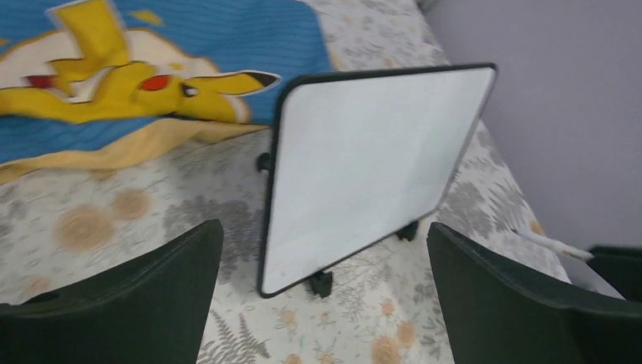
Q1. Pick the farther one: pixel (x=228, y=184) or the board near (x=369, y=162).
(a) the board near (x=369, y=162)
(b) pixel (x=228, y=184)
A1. b

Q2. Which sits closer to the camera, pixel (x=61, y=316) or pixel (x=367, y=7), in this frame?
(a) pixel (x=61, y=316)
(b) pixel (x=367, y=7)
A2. a

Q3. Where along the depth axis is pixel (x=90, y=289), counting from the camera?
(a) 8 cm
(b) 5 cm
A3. a

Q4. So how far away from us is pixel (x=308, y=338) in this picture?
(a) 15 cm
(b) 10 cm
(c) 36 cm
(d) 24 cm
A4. c

